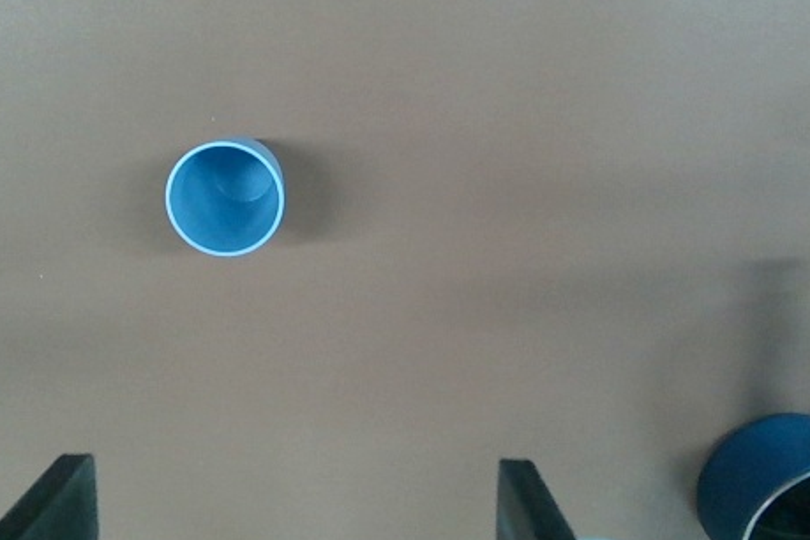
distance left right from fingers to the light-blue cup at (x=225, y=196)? The TCP must translate sideways to align with the light-blue cup at (x=225, y=196), by 8.7cm to the left.
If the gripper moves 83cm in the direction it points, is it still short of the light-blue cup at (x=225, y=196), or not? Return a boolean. false
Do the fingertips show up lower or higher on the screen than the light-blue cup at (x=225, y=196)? In the picture, the fingertips appear lower than the light-blue cup at (x=225, y=196).
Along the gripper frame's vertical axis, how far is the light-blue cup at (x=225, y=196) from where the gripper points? The gripper's vertical error to the light-blue cup at (x=225, y=196), expressed in its own frame, is 3.8cm up.
